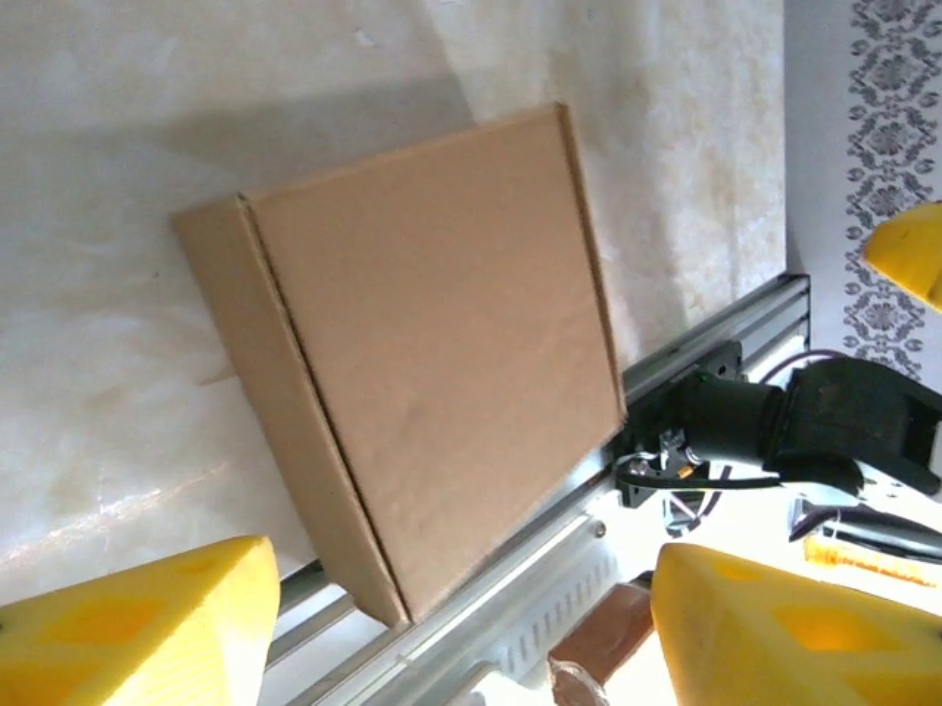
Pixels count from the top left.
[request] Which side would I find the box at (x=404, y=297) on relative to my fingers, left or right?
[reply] It's left for the box at (x=404, y=297).
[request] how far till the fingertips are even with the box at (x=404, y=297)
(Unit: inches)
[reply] The box at (x=404, y=297): 4.3 in.
